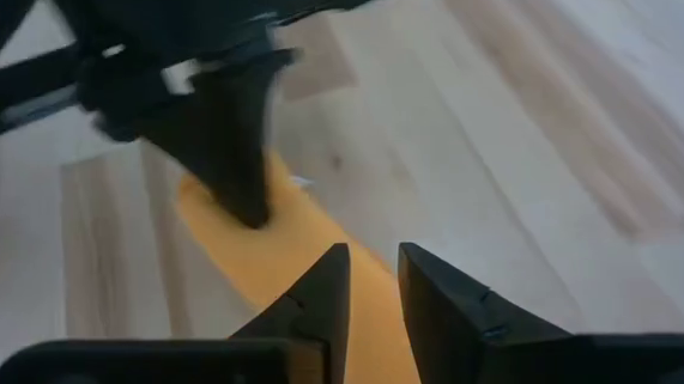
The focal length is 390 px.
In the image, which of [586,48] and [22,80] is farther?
[586,48]

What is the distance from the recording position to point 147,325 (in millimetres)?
171

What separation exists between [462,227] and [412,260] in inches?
4.39

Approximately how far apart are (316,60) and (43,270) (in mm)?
189

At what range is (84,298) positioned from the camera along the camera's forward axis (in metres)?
0.176

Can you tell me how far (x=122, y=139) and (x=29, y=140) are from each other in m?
0.111

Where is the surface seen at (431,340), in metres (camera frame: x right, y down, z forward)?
(0.020, 0.034, 0.089)

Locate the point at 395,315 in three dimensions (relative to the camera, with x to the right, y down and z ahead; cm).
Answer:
(2.4, 5.6, 17.6)

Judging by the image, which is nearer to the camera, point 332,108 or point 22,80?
point 22,80

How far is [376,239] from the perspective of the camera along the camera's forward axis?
0.635 ft

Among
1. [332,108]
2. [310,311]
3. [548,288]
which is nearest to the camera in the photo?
[310,311]

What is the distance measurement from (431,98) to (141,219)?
17.7 cm

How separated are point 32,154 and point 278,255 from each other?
15.2cm

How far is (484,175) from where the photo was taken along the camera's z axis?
214 mm

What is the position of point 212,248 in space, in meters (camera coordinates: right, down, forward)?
(-0.063, 0.027, 0.189)

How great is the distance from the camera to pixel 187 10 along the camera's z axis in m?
0.097

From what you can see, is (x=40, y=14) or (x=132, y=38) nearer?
(x=132, y=38)

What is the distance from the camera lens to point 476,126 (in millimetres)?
230

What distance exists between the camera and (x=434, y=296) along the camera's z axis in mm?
84

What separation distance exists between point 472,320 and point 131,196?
0.620ft

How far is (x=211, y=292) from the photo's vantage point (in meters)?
0.179

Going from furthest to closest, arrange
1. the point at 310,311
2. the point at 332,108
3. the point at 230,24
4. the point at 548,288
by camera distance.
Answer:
the point at 332,108 → the point at 548,288 → the point at 230,24 → the point at 310,311

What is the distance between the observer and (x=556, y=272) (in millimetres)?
189
